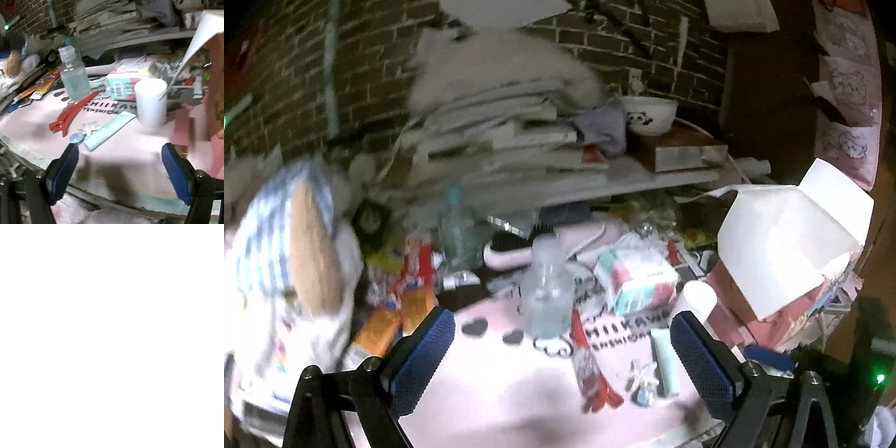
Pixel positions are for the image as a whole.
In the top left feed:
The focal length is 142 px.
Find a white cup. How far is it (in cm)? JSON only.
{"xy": [150, 105], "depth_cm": 16.4}
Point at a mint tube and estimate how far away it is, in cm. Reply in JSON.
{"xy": [109, 131], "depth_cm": 17.7}
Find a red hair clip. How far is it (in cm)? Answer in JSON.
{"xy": [72, 112], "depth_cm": 21.9}
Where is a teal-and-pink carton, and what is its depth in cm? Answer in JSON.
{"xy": [127, 83], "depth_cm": 21.7}
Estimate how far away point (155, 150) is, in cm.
15.2
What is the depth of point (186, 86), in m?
0.247
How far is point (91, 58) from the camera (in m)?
0.356
